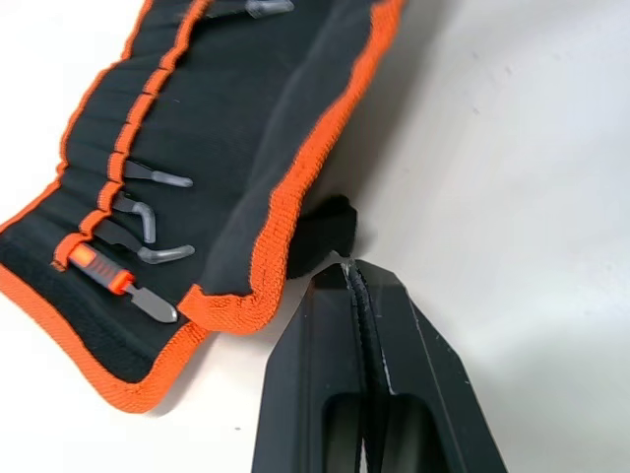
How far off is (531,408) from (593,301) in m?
0.026

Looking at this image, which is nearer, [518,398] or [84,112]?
[518,398]

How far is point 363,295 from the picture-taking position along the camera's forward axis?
0.079 m

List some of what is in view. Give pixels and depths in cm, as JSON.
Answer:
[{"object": "short black strap", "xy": [330, 225], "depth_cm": 11.1}]

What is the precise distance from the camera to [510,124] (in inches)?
3.95

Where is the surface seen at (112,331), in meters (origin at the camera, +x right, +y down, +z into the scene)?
(-0.073, 0.035, 0.139)

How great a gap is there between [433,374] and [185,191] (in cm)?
12.5

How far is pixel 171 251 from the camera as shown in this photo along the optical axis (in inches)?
5.80

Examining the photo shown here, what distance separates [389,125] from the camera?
119 millimetres

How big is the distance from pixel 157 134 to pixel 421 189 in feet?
0.413

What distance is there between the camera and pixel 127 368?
12.8cm

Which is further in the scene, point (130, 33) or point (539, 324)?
point (130, 33)

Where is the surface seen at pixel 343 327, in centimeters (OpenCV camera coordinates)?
(0.5, 1.6, 6.6)

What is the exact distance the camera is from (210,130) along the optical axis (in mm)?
159

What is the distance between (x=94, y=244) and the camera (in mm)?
167

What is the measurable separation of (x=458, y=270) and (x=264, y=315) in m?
0.049

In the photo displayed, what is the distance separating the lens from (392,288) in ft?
0.268

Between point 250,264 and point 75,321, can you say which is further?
point 75,321
